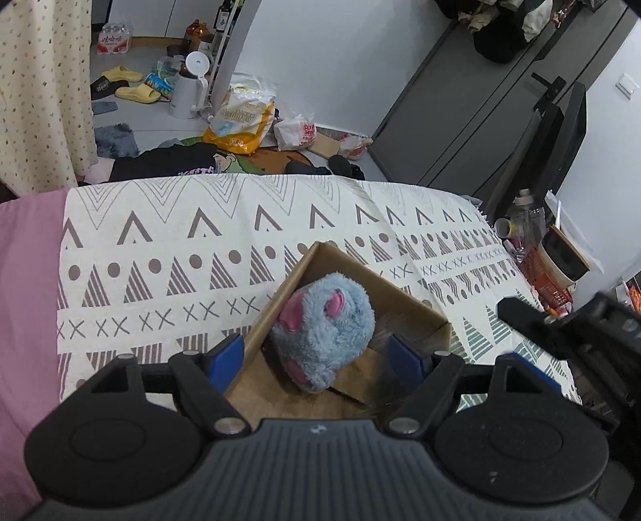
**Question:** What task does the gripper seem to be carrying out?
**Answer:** Handling a plush item in a box

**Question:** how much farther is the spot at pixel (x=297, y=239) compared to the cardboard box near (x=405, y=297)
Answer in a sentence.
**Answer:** The spot at pixel (x=297, y=239) is farther by 10.8 centimeters.

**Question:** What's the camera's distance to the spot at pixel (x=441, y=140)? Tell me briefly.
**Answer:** 120.4 centimeters.

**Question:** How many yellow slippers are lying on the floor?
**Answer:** There are two yellow slippers on the floor.

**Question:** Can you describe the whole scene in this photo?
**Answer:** A black gripper with blue pads reaches over a bed with a white cloth printed with dark geometric patterns, where an open box holds a fluffy blue-grey and pink plush item. Beyond the bed is a cluttered floor with slippers, bags and clothes, next to a grey cabinet. A dark screen and assorted items stand off to the right.

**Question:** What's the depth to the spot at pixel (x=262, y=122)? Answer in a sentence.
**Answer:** The spot at pixel (x=262, y=122) sits about 101.2 centimeters away.

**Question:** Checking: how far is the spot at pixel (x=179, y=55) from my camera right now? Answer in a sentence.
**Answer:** The depth is 136.1 centimeters.

